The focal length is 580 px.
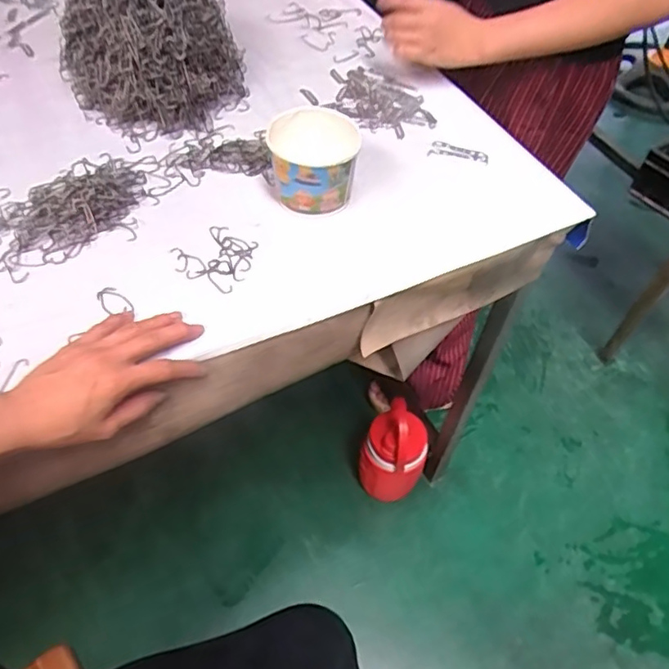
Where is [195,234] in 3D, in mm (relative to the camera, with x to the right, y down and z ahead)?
(-136, -99, 572)

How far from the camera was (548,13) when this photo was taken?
25.84 inches

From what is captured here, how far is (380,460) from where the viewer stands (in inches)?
42.96

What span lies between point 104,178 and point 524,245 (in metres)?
0.443

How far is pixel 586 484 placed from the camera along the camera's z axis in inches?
49.24

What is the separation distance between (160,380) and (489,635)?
2.958ft

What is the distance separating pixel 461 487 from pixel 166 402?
87.6 cm

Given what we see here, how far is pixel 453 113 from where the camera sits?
705mm

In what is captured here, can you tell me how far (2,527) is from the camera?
1.025 metres

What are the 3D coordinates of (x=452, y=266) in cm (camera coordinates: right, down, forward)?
(11.8, -6.8, 58.1)

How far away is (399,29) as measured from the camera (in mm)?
683

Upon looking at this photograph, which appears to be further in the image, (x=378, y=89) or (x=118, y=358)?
(x=378, y=89)

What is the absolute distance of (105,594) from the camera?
1.075 meters

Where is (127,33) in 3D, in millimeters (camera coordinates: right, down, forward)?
(-218, -316, 613)

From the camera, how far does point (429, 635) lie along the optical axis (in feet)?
3.500

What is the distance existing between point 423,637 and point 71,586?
0.648 m

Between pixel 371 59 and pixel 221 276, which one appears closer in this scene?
pixel 221 276

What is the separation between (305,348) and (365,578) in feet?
2.381

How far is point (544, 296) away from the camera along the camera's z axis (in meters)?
1.546

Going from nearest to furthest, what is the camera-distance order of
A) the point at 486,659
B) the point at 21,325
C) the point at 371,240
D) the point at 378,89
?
the point at 21,325 → the point at 371,240 → the point at 378,89 → the point at 486,659

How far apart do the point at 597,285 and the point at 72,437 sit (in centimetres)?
148.1

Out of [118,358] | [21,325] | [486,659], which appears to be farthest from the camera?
[486,659]
